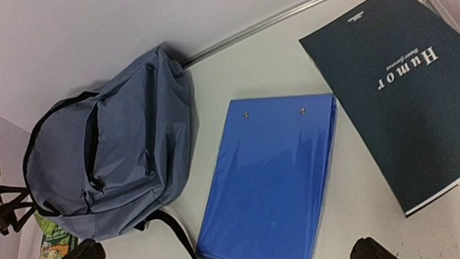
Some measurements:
Operator: From the viewpoint of the camera, is the dark book to the right or left of the blue notebook?
Robot: right
Operator: On the screen, to get to the blue notebook, which vertical direction does the dark book need to take?
Robot: down
